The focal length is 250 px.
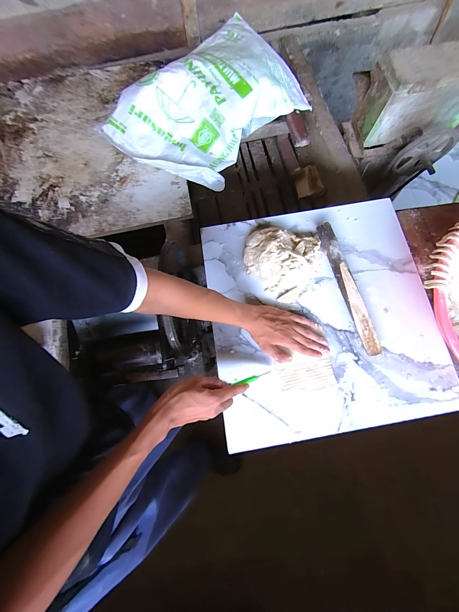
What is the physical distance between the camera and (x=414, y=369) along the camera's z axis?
0.527 metres

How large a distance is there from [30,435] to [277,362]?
0.399 metres

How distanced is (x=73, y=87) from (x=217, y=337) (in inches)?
44.63

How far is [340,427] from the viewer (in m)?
0.527

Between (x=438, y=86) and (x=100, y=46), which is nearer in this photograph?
(x=438, y=86)

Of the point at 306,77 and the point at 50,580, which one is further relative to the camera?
the point at 306,77

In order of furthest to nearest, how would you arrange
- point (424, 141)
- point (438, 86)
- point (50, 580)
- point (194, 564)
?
point (194, 564) → point (424, 141) → point (438, 86) → point (50, 580)

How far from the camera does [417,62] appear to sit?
0.565m

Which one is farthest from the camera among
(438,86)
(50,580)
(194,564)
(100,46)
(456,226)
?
(194,564)

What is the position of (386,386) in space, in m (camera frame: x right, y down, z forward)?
(0.328, 0.159, 0.529)

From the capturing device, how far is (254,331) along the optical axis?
527mm

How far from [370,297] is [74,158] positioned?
41.97 inches

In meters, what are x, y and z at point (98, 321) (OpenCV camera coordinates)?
(-0.278, 0.023, 0.578)

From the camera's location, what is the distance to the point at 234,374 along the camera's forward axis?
564 mm

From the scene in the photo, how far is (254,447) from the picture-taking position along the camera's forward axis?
53.9 centimetres

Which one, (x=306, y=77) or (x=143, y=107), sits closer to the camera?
(x=143, y=107)

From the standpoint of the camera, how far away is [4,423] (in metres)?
0.268

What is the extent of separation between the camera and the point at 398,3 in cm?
97.6

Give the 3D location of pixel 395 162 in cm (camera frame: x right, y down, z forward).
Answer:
(56.0, -49.0, 74.4)

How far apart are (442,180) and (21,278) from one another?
82.00 inches

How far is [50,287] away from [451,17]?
2033 millimetres

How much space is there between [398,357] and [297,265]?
0.289 meters

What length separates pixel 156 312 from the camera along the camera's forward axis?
380 millimetres
